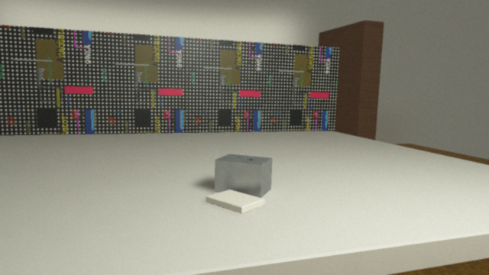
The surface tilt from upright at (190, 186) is 90 degrees.
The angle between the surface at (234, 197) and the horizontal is 0 degrees.
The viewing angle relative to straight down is 82 degrees.
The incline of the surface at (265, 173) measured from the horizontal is 90 degrees.
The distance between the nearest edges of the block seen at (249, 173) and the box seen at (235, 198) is 0.4 cm.
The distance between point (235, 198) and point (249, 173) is 4.5 cm.
